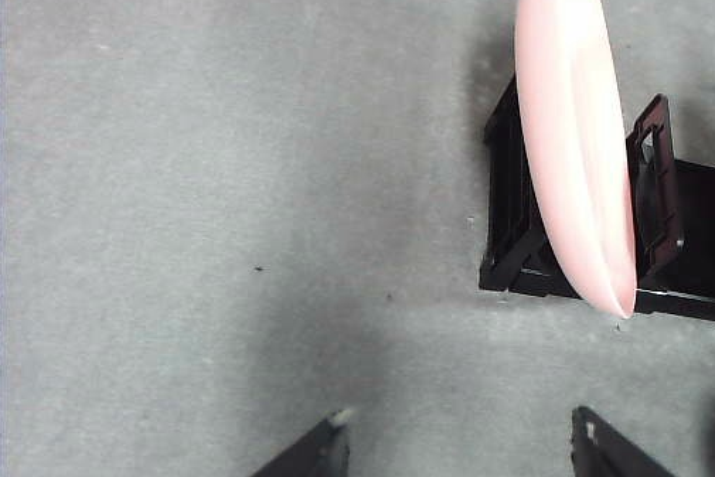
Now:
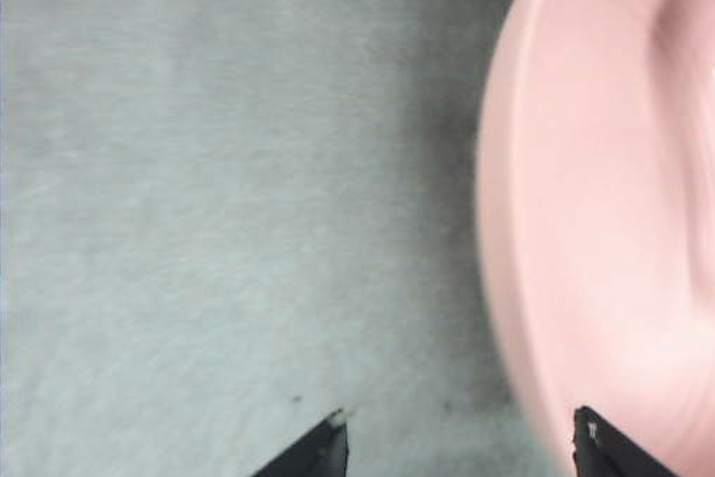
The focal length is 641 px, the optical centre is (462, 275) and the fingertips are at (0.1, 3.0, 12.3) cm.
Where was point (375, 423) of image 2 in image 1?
[325, 299]
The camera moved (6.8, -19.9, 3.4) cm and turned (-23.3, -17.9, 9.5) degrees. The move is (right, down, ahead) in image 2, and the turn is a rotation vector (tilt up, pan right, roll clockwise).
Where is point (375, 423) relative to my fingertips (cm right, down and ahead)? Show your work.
In image 1: (325, 299)
Lens distortion: small
With the camera's turn undone = (325, 299) rotated by (23.3, 17.9, -9.5) degrees = (510, 35)
Disparity in y = 35 − 423 = -388 px
Pixels from centre = 35 − 275 = -240 px
Depth = (focal length × move down − pixels from centre × move ahead) ÷ disparity = (641 × (-19.9) − (-240) × 3.4) ÷ (-388) = (-12755.9 − (-816)) ÷ (-388) = -11939.9 ÷ (-388) = 30.8 cm
Right of the camera = (x − centre x) × depth ÷ focal length = (375 − 462) × 30.8 ÷ 641 = -4.2 cm
Down from the camera = (y − centre y) × depth ÷ focal length = (423 − 275) × 30.8 ÷ 641 = 7.1 cm
Offset = (right, down, depth) − fingertips = (-4.2, 7.1, 30.8) − (0.1, 3.0, 12.3) = (-4.3, 4.1, 18.5) cm
Between the fingers? no
